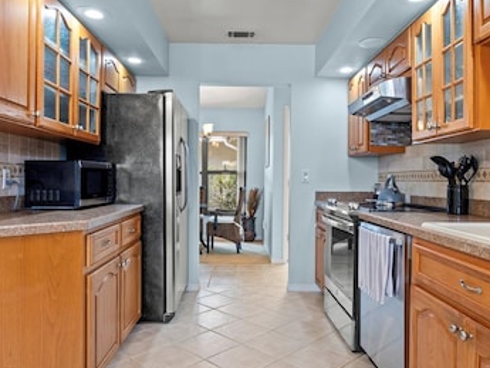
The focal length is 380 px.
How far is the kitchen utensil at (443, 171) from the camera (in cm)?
229.2
